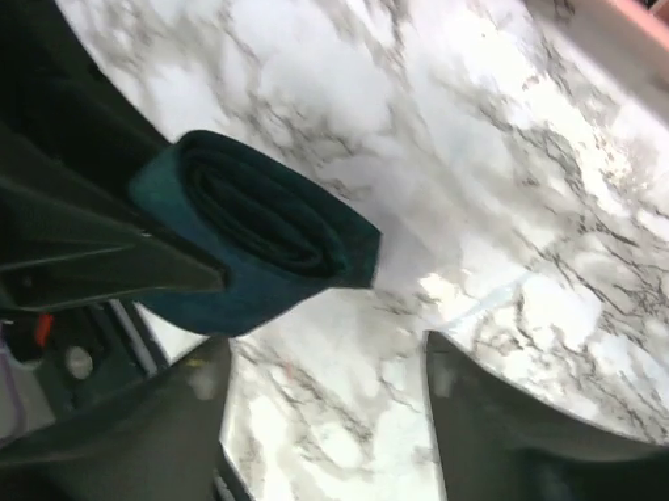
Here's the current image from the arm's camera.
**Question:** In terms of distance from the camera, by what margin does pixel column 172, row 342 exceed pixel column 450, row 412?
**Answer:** 30.1 centimeters

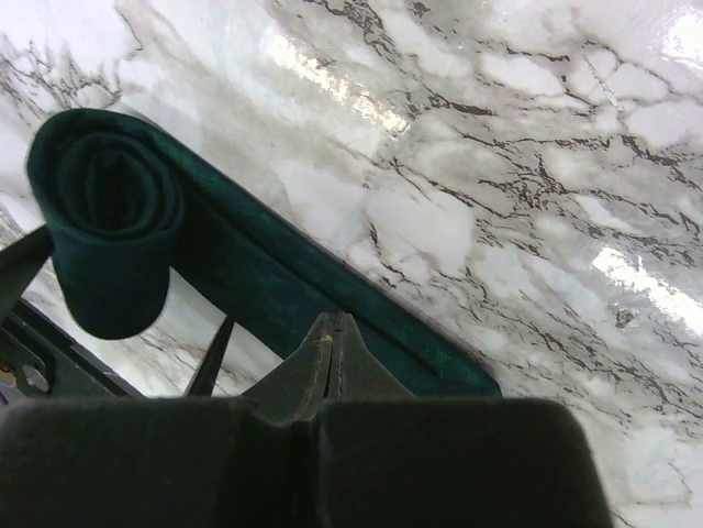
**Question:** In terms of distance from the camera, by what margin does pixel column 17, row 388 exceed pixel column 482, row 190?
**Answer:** 27.7 centimeters

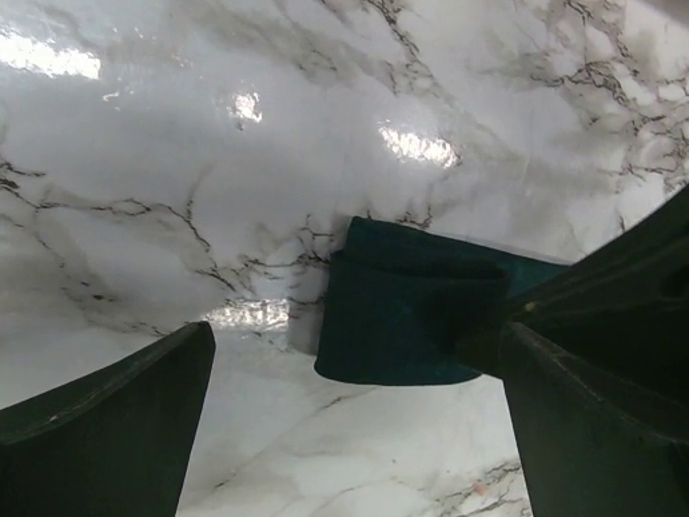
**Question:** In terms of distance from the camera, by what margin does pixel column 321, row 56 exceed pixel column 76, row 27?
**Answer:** 3.3 centimeters

